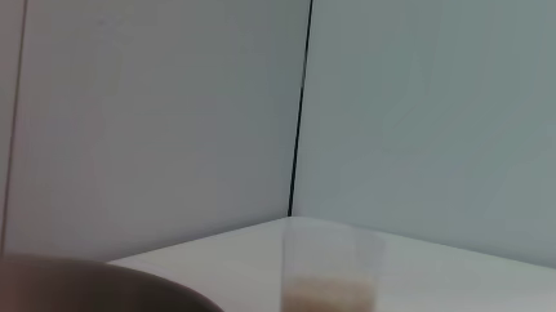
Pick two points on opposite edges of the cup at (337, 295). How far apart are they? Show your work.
Actual size ≈ 6.1 cm
Opposite edges: (281, 287), (376, 301)
Size in the image = √((376 - 281)² + (301 - 287)²) = 96 px
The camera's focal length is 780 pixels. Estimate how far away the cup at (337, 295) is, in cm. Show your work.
Distance from the camera = focal length · actual size / size in the image = 780 · 6.1 / 96 = 49.6 cm
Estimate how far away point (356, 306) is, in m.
0.50
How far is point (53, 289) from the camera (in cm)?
38.8
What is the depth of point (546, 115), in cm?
82.9
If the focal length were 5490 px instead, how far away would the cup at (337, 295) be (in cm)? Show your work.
Distance from the camera = focal length · actual size / size in the image = 5490 · 6.1 / 96 = 348.8 cm
